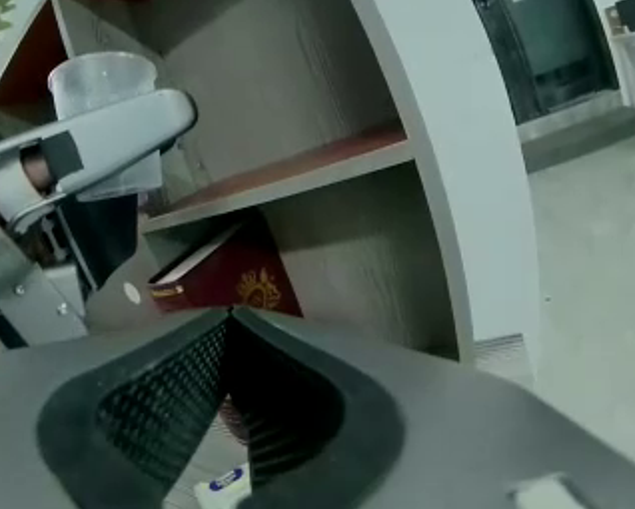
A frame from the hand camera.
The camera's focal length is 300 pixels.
The camera's distance to the spot at pixel <210, 88> comes out to 11.8 inches.
Of the spot at pixel <516, 190> and the spot at pixel <114, 242>, the shallower in depth is the spot at pixel <114, 242>.
The camera sees the spot at pixel <318, 292> at a depth of 15.9 inches.
The spot at pixel <364, 258> sits 14.3 inches from the camera.
The spot at pixel <480, 106> is at a depth of 9.9 inches.
The spot at pixel <156, 290> appears at a camera distance of 10.0 inches.
The real-world distance between the spot at pixel <156, 290> and the spot at pixel <516, 190> is approximately 13.9 inches.
